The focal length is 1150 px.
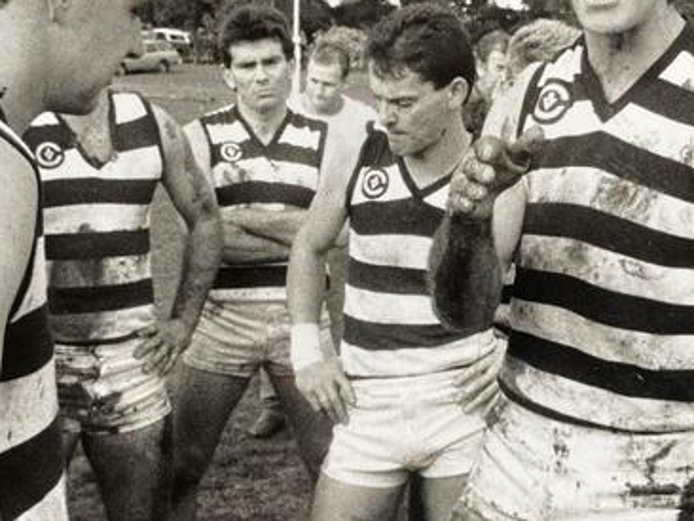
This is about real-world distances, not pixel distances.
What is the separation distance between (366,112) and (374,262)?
3804 mm

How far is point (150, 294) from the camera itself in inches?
163

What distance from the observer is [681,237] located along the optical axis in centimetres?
242

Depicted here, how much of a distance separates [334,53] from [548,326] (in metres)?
4.72

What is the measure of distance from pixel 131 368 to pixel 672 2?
85.9 inches

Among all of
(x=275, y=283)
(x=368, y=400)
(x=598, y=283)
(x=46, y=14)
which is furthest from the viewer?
(x=275, y=283)

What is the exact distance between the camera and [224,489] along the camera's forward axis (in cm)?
587

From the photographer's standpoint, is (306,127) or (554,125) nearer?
(554,125)

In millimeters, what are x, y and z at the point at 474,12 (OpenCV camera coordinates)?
(3829, -7410, 34473)

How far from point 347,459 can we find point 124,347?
101cm

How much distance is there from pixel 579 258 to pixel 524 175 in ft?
0.73

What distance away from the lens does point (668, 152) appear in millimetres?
2426

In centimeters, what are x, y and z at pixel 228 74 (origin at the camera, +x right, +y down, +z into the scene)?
(-55, -86, 538)

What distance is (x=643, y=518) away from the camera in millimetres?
2467

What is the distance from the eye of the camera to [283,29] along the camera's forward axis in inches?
212

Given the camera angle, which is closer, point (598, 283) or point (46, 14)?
point (46, 14)

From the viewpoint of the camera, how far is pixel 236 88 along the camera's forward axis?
5.18 metres

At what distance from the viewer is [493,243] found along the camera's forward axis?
258 cm

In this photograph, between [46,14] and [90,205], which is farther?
[90,205]

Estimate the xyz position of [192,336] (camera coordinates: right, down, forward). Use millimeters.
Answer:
(-594, 293, 4432)

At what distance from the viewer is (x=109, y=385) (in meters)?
3.91

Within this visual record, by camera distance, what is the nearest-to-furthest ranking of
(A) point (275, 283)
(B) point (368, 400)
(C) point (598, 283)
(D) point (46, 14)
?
1. (D) point (46, 14)
2. (C) point (598, 283)
3. (B) point (368, 400)
4. (A) point (275, 283)

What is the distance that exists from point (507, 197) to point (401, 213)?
103cm
